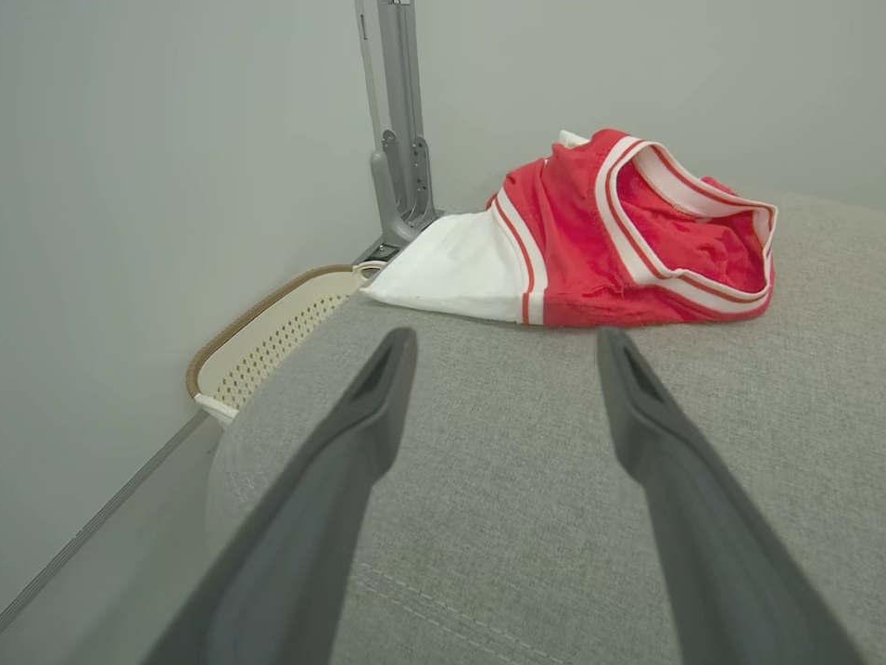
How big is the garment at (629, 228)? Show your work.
True size ≈ 25.5 cm
Edges: (424, 228), (776, 228)
Apparent size = 776 - 424 = 352 px
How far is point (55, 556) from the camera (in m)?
0.430
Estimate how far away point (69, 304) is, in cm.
40.6
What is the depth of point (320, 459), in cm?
7.1
